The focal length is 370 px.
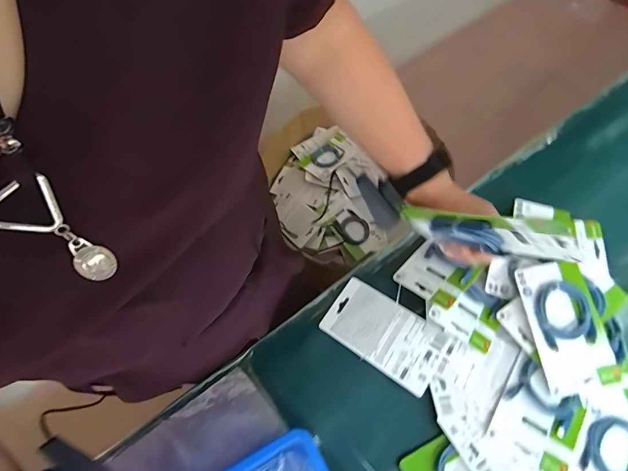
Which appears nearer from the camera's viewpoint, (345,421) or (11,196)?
(11,196)

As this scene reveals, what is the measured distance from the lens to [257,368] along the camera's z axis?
1.817ft

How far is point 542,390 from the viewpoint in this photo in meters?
0.508

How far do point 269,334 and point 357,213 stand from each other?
19.87 inches

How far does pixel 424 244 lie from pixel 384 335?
16.4cm

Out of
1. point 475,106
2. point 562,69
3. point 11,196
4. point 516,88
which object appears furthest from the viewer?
point 475,106

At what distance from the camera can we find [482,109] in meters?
2.229

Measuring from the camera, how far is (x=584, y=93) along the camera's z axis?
1787mm

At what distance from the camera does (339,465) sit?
50.0 centimetres

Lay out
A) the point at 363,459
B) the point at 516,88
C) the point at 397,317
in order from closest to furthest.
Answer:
the point at 363,459 < the point at 397,317 < the point at 516,88

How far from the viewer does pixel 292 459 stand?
0.495 m

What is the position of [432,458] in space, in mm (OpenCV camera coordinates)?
(161, 303, 494)

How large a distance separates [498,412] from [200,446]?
0.417 metres

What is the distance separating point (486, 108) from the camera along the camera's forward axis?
2.209 meters

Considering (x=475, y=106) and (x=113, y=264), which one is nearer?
(x=113, y=264)

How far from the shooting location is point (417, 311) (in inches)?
22.82

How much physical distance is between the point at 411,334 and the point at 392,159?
0.286 metres

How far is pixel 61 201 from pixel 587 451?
2.150ft

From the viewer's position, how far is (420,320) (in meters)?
0.569

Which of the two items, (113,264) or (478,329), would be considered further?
(478,329)

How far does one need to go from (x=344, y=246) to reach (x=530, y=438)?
586 mm

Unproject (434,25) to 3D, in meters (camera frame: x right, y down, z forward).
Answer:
(0.691, -1.198, 2.134)

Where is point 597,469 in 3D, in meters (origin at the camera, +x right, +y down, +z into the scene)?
(0.377, 0.311, 0.483)
